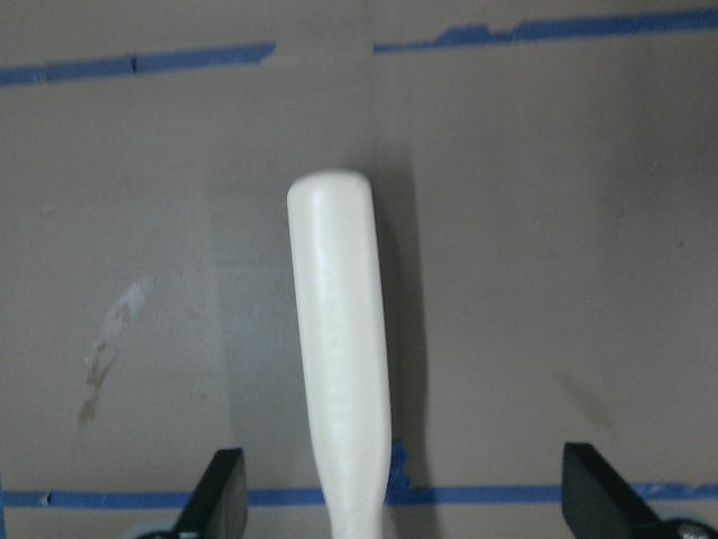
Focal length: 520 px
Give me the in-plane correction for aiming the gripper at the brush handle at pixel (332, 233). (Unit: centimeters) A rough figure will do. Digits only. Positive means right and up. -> -3, +7
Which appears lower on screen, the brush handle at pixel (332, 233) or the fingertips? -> the fingertips
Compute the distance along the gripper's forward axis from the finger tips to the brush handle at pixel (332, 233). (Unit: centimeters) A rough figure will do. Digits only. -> 9
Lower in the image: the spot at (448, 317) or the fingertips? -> the fingertips
